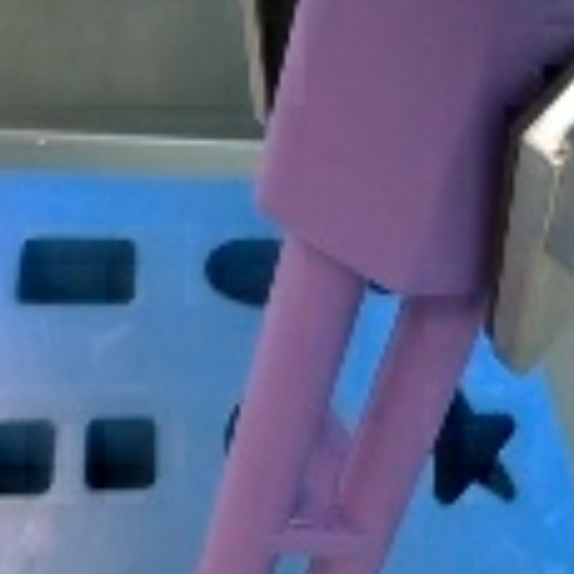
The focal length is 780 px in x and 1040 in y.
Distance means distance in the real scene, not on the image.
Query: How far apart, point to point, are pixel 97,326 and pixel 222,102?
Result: about 0.173 metres
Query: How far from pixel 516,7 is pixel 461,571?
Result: about 0.179 metres
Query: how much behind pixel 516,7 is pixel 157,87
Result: about 0.325 metres
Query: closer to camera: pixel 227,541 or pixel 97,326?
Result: pixel 227,541
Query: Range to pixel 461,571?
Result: about 0.253 metres
